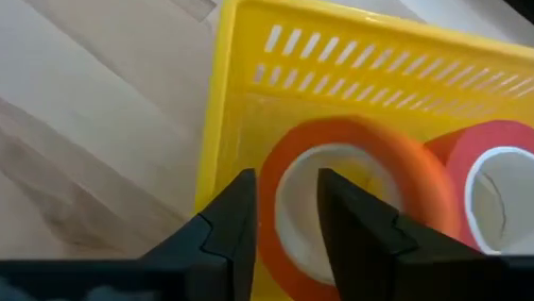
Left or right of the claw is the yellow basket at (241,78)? Pretty sure it's left.
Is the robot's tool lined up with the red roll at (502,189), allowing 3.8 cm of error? No
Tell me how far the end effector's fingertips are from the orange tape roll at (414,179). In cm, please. Roughly 3.6 cm.
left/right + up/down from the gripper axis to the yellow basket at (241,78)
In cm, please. Move the gripper 2.0 cm to the left and 2.5 cm up.
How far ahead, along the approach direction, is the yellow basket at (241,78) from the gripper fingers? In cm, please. Looks like 5.0 cm.
